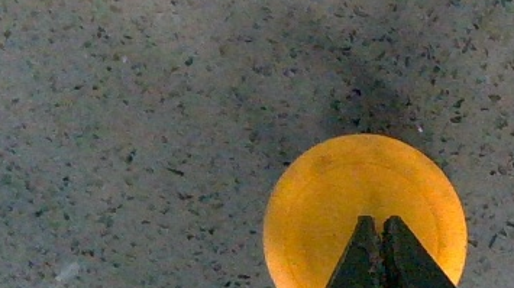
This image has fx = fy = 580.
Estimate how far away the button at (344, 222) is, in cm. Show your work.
Real span ≈ 3.6 cm
Edges: (262, 242), (458, 196)
Apparent span = sqrt((458 - 262)^2 + (242 - 196)^2) = 201 px
Depth = focal length * real span / apparent span = 580 * 3.6 / 201 = 10.4 cm
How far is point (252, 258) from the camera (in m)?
0.167
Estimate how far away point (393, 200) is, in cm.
10.0
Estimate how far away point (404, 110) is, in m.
0.166
